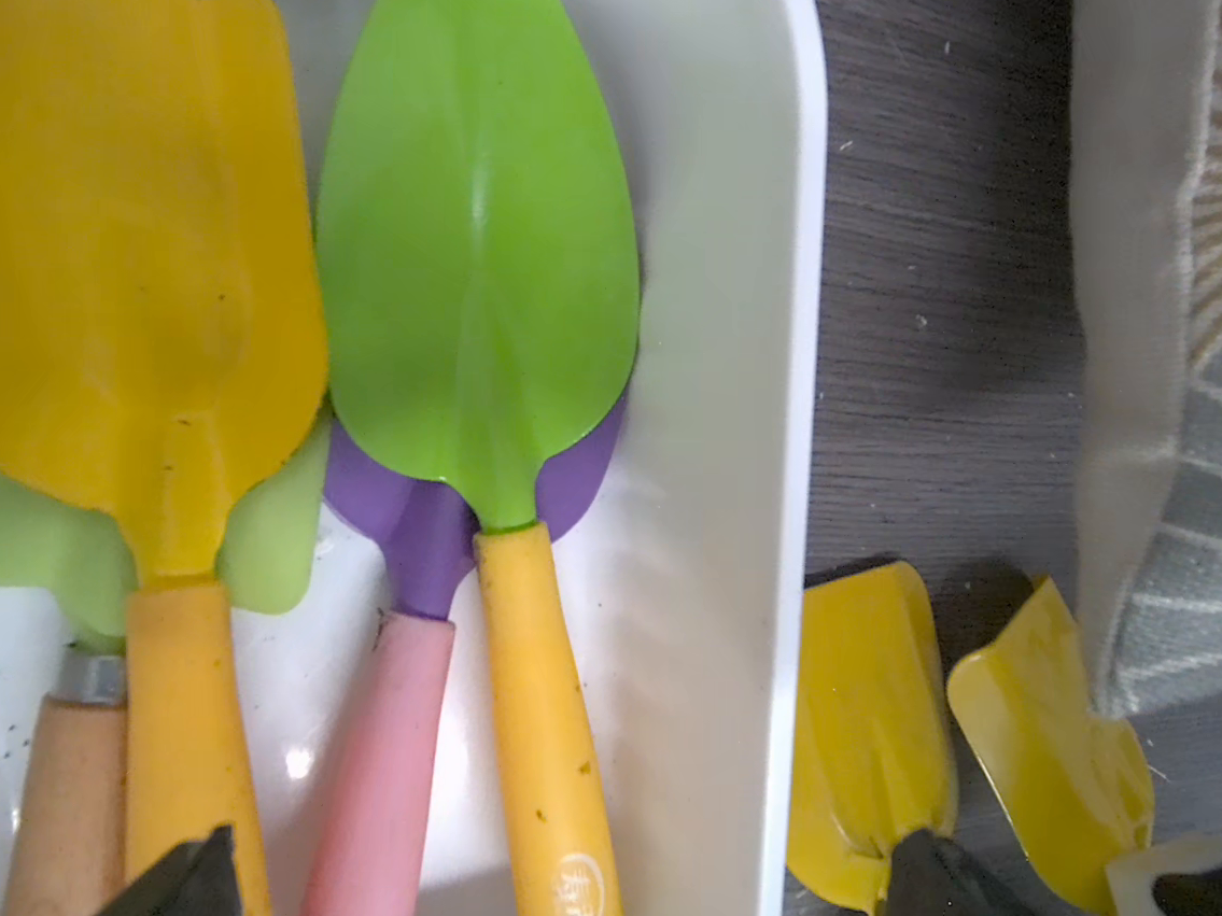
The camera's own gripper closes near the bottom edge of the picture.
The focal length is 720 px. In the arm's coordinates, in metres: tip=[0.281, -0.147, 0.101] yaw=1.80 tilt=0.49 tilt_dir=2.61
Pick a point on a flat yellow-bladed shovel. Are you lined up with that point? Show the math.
Flat yellow-bladed shovel: pixel (88, 248)
Going straight down, the gripper lands at: (443, 697)
Error right in the picture ≈ -0.060 m
Error up in the picture ≈ 0.085 m
Picture right, in the arm's axes = (cos(yaw), sin(yaw)) = (cos(1.80), sin(1.80)) = (-0.227, 0.974)
Picture up, in the arm's axes = (-sin(yaw), cos(yaw)) = (-0.974, -0.227)
Move = error right · picture right + error up · picture up = -0.060 · (-0.227, 0.974) + 0.085 · (-0.974, -0.227) = (-0.069, -0.078) m
New position = tip + move = (0.281, -0.147) + (-0.069, -0.078) = (0.212, -0.225) m
Length of the move = √((-0.069)² + (-0.078)²) = 0.104 m
Lined up (within 0.02 m)? 0.104 ≥ 0.02, so no
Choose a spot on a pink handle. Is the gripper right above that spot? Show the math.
Pink handle: pixel (383, 805)
Going straight down, the gripper lands at: (443, 697)
Error right in the picture ≈ -0.013 m
Error up in the picture ≈ -0.017 m
Picture right, in the arm's axes = (cos(yaw), sin(yaw)) = (cos(1.80), sin(1.80)) = (-0.227, 0.974)
Picture up, in the arm's axes = (-sin(yaw), cos(yaw)) = (-0.974, -0.227)
Move = error right · picture right + error up · picture up = -0.013 · (-0.227, 0.974) + (-0.017) · (-0.974, -0.227) = (0.020, -0.009) m
New position = tip + move = (0.281, -0.147) + (0.020, -0.009) = (0.301, -0.156) m
Length of the move = √(0.020² + (-0.009)²) = 0.022 m
Lined up (within 0.02 m)? 0.022 ≥ 0.02, so no
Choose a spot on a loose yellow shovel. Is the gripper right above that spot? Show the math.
Loose yellow shovel: pixel (869, 726)
Going straight down, the gripper lands at: (443, 697)
Error right in the picture ≈ 0.123 m
Error up in the picture ≈ -0.028 m
Picture right, in the arm's axes = (cos(yaw), sin(yaw)) = (cos(1.80), sin(1.80)) = (-0.227, 0.974)
Picture up, in the arm's axes = (-sin(yaw), cos(yaw)) = (-0.974, -0.227)
Move = error right · picture right + error up · picture up = 0.123 · (-0.227, 0.974) + (-0.028) · (-0.974, -0.227) = (-0.001, 0.126) m
New position = tip + move = (0.281, -0.147) + (-0.001, 0.126) = (0.280, -0.021) m
Length of the move = √((-0.001)² + 0.126²) = 0.126 m
Lined up (within 0.02 m)? 0.126 ≥ 0.02, so no
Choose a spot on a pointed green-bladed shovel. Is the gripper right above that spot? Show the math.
Pointed green-bladed shovel: pixel (482, 224)
Going straight down, the gripper lands at: (443, 697)
Error right in the picture ≈ 0.008 m
Error up in the picture ≈ 0.091 m
Picture right, in the arm's axes = (cos(yaw), sin(yaw)) = (cos(1.80), sin(1.80)) = (-0.227, 0.974)
Picture up, in the arm's axes = (-sin(yaw), cos(yaw)) = (-0.974, -0.227)
Move = error right · picture right + error up · picture up = 0.008 · (-0.227, 0.974) + 0.091 · (-0.974, -0.227) = (-0.090, -0.013) m
New position = tip + move = (0.281, -0.147) + (-0.090, -0.013) = (0.191, -0.160) m
Length of the move = √((-0.090)² + (-0.013)²) = 0.091 m
Lined up (within 0.02 m)? 0.091 ≥ 0.02, so no
